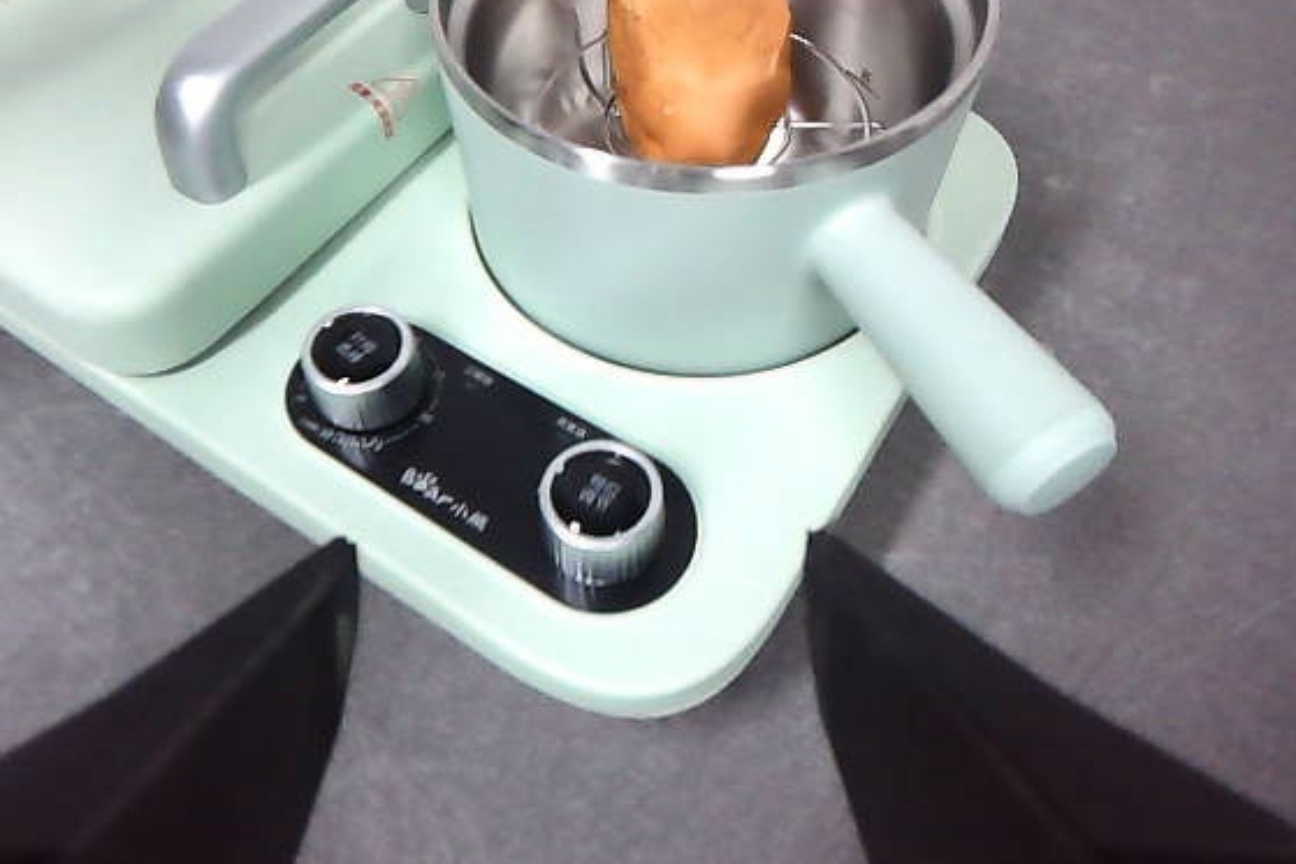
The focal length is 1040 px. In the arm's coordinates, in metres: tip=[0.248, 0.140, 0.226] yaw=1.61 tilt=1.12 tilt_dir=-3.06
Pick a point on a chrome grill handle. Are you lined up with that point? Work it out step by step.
Chrome grill handle: at (295, 3)
Going straight down, the gripper lands: below the picture
Offset right in the picture ≈ -0.092 m
Offset up in the picture ≈ 0.227 m
Picture right, in the arm's axes = (cos(yaw), sin(yaw)) = (cos(1.61), sin(1.61)) = (-0.039, 0.999)
Picture up, in the arm's axes = (-sin(yaw), cos(yaw)) = (-0.999, -0.039)
Move = offset right · picture right + offset up · picture up = -0.092 · (-0.039, 0.999) + 0.227 · (-0.999, -0.039) = (-0.223, -0.101) m
Target = tip + move = (0.248, 0.140) + (-0.223, -0.101) = (0.025, 0.039) m
Distance to move = √((-0.223)² + (-0.101)²) = 0.245 m
Lined up (within 0.02 m)? 0.245 ≥ 0.02, so no
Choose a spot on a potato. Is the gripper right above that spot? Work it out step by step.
Potato: at (699, 31)
Going straight down, the gripper lands: below the picture
Offset right in the picture ≈ 0.029 m
Offset up in the picture ≈ 0.194 m
Picture right, in the arm's axes = (cos(yaw), sin(yaw)) = (cos(1.61), sin(1.61)) = (-0.039, 0.999)
Picture up, in the arm's axes = (-sin(yaw), cos(yaw)) = (-0.999, -0.039)
Move = offset right · picture right + offset up · picture up = 0.029 · (-0.039, 0.999) + 0.194 · (-0.999, -0.039) = (-0.195, 0.021) m
Target = tip + move = (0.248, 0.140) + (-0.195, 0.021) = (0.053, 0.161) m
Distance to move = √((-0.195)² + 0.021²) = 0.196 m
Lined up (within 0.02 m)? 0.196 ≥ 0.02, so no
